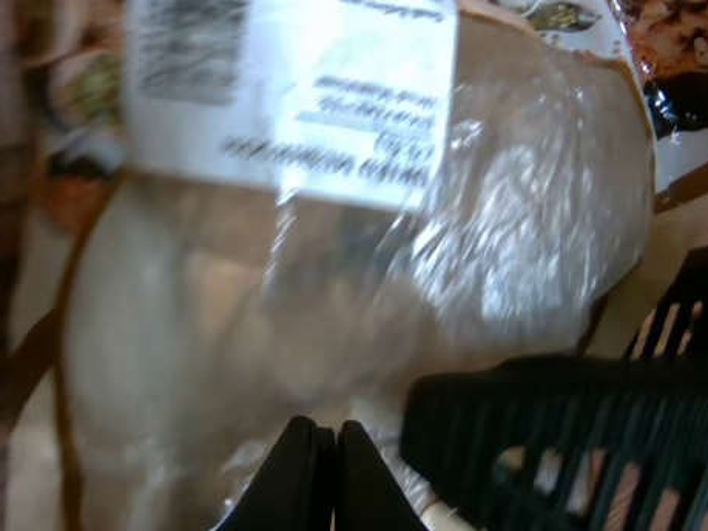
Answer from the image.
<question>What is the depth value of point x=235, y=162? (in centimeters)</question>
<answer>Maybe 10.7 centimeters.</answer>
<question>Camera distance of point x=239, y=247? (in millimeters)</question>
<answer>112 millimeters or so.</answer>
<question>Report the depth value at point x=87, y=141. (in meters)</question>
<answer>The camera is 0.095 meters from point x=87, y=141.</answer>
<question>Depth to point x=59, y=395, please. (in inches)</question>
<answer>Roughly 3.9 inches.</answer>
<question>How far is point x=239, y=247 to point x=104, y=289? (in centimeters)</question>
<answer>About 3.0 centimeters, straight-line.</answer>
